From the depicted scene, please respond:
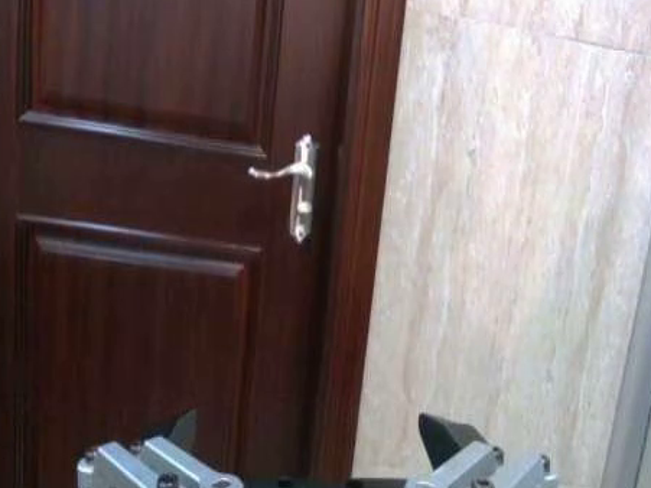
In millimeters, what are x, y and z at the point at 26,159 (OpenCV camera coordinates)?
(-539, -115, 811)

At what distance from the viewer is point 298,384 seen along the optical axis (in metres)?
0.946

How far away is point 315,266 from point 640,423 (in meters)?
0.632

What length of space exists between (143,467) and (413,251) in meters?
0.733

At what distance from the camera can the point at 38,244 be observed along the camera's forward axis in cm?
83.2

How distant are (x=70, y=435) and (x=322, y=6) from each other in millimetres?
791

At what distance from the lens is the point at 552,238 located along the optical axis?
878 mm

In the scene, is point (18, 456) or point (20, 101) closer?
point (20, 101)

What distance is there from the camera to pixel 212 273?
35.07 inches

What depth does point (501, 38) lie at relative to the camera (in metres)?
0.824

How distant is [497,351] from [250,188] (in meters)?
0.507

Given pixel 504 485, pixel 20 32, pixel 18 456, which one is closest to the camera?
pixel 504 485

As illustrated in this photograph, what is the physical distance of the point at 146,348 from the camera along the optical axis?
893 millimetres

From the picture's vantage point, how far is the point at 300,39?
86.6 cm

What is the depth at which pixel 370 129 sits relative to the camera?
2.578 feet

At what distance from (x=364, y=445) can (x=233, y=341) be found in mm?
291

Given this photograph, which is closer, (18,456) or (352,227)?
(352,227)

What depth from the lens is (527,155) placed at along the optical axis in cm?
85.3

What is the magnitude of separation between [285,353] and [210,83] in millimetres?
411

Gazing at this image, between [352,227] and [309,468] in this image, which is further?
[309,468]

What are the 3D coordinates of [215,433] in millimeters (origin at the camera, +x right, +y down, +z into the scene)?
(-225, 291, 937)

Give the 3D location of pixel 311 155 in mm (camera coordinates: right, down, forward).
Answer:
(-29, -123, 884)

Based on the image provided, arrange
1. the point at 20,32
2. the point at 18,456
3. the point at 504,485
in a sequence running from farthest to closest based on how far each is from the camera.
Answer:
the point at 18,456 > the point at 20,32 > the point at 504,485
